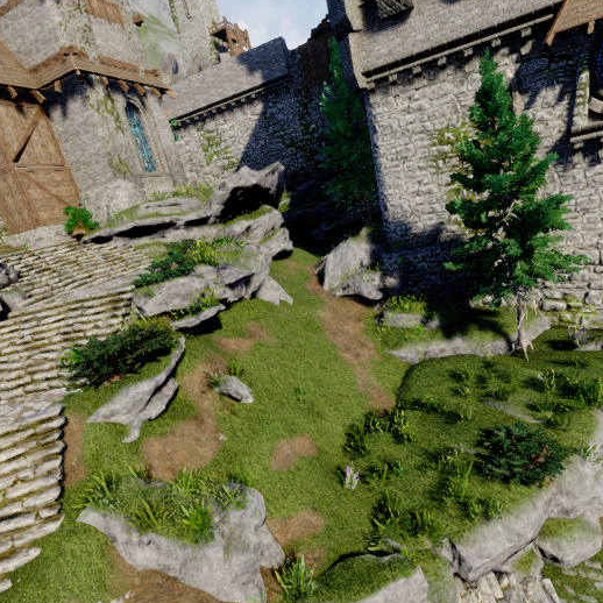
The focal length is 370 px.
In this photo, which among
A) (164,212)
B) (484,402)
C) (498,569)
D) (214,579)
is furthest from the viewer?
(164,212)

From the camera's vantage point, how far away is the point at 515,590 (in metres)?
9.26

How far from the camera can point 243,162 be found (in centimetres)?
3484

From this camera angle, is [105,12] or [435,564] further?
[105,12]

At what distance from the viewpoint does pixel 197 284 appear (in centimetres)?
1249

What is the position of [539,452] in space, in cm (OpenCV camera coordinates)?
(655, 418, 1014)

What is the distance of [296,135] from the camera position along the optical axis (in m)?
32.4

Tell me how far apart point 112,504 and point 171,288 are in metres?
6.75

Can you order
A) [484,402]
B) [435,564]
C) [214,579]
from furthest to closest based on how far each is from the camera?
[484,402] > [435,564] > [214,579]

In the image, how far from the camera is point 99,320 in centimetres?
1172

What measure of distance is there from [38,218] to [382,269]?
17.7 metres

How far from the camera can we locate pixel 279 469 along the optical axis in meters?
9.90

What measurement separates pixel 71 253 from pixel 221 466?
13622mm

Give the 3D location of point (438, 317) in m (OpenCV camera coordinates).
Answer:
(6.21, 0.76, 17.02)

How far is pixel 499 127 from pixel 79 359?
15047mm

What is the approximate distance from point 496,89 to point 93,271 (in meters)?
17.3

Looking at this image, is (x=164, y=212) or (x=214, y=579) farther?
(x=164, y=212)

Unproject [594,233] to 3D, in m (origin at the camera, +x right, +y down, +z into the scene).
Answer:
(12.63, -2.89, 16.45)

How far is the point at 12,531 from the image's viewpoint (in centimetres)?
697

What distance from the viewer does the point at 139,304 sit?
12.0m

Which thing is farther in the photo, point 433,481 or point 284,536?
point 433,481

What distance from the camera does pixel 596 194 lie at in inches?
630

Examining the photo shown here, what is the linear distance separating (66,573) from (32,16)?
24.0 metres
